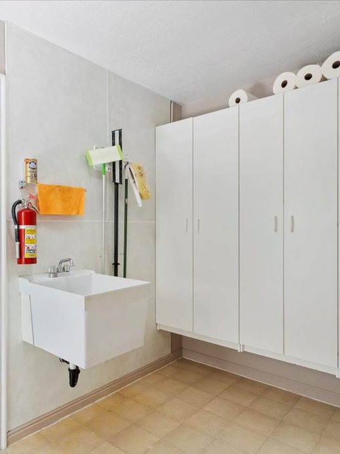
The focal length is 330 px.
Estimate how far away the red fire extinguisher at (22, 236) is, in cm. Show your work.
Edge pixels: (23, 200), (23, 264)
Real size ≈ 37.7 cm
Size in the image = 264 − 200 = 64 px
Distance = focal length × real size / size in the image = 330 × 37.7 / 64 = 194.4 cm
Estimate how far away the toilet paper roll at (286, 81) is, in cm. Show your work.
Edge pixels: (273, 83), (296, 83)
Real size ≈ 15.8 cm
Size in the image = 296 − 273 = 23 px
Distance = focal length × real size / size in the image = 330 × 15.8 / 23 = 226.7 cm
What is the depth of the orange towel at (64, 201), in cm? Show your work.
Edge pixels: (37, 199), (85, 200)
Real size ≈ 31.7 cm
Size in the image = √((85 − 37)² + (200 − 199)²) = 48 px
Distance = focal length × real size / size in the image = 330 × 31.7 / 48 = 217.9 cm
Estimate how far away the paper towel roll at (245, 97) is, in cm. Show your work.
Edge pixels: (228, 105), (256, 96)
Real size ≈ 22.6 cm
Size in the image = √((256 − 228)² + (105 − 96)²) = 29 px
Distance = focal length × real size / size in the image = 330 × 22.6 / 29 = 257.2 cm
